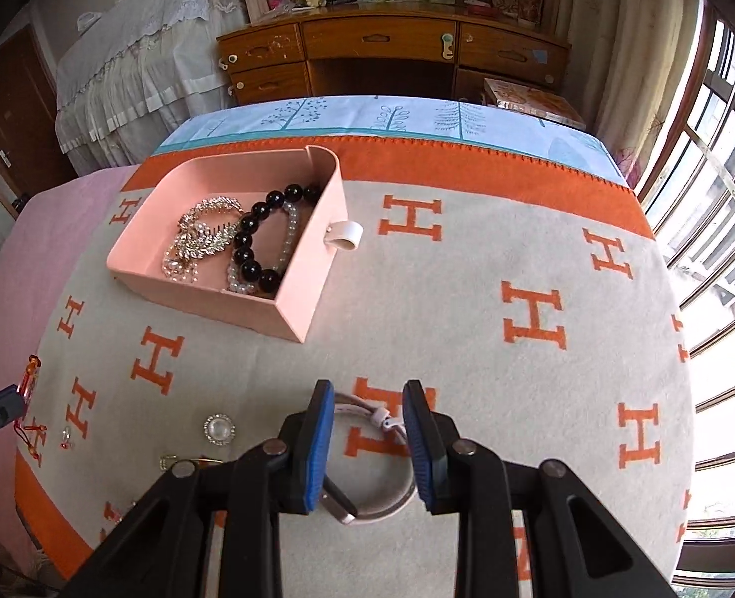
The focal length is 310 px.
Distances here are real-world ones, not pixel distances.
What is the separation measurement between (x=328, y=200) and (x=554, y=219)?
0.19 m

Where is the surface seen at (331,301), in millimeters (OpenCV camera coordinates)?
(-23, 1, 196)

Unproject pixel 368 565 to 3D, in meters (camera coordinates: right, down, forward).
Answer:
(0.001, 0.139, 0.115)

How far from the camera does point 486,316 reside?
7.17 inches

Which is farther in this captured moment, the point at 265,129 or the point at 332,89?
the point at 332,89

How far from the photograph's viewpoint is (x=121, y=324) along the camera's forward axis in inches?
7.96

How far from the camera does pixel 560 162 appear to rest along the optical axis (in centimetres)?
26.4

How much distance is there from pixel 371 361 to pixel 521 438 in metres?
0.10

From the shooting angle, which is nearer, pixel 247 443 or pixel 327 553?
pixel 327 553

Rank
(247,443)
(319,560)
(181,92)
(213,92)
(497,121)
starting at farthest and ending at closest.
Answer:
(213,92) → (181,92) → (497,121) → (247,443) → (319,560)

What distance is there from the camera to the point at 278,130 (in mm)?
323

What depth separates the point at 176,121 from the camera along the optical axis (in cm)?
96.5

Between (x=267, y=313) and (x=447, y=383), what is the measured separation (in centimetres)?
10.5

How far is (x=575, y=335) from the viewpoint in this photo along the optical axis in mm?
169

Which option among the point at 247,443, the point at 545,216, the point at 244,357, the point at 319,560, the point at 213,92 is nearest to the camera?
the point at 319,560

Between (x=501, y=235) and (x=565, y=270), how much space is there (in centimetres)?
5.8

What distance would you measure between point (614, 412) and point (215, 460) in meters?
0.25

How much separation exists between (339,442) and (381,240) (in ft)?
0.46

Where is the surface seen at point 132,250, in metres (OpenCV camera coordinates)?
(-0.201, -0.044, 0.202)

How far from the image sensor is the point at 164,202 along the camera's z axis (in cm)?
22.9

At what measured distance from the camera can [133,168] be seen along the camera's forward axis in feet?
1.93

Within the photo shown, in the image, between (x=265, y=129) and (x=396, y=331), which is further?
(x=265, y=129)

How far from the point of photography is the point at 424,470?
7.4cm
